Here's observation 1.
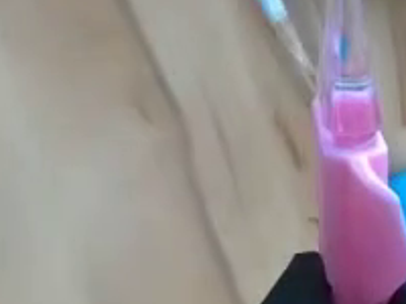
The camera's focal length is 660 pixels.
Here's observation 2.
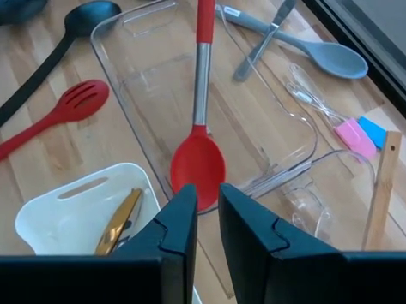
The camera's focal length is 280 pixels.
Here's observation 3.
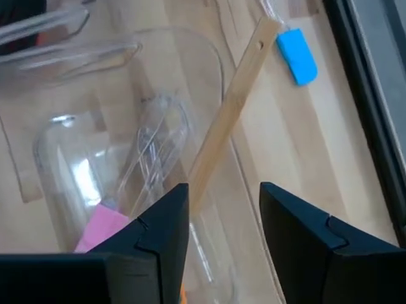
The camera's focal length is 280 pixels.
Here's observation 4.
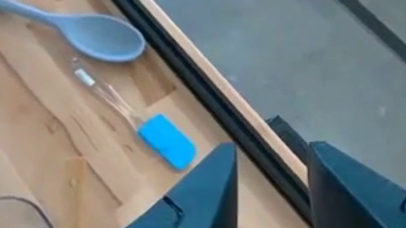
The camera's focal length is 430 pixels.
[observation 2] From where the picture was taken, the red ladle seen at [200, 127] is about 37.1 cm away.
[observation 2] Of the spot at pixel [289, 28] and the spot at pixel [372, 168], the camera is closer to the spot at pixel [372, 168].
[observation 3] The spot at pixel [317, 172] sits 30.1 cm from the camera.
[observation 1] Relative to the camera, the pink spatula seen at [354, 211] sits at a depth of 9.1 cm.
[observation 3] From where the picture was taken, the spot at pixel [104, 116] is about 26.2 cm away.
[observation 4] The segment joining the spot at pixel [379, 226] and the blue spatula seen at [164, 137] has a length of 38.5 cm.
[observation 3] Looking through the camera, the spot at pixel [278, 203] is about 8.8 cm away.
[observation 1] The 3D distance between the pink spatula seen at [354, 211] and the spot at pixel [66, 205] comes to 18.6 cm.
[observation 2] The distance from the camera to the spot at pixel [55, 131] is 37.9 cm.
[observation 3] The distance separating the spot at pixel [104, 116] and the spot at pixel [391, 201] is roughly 32.4 cm.
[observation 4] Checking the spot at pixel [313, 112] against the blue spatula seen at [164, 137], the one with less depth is the blue spatula seen at [164, 137].
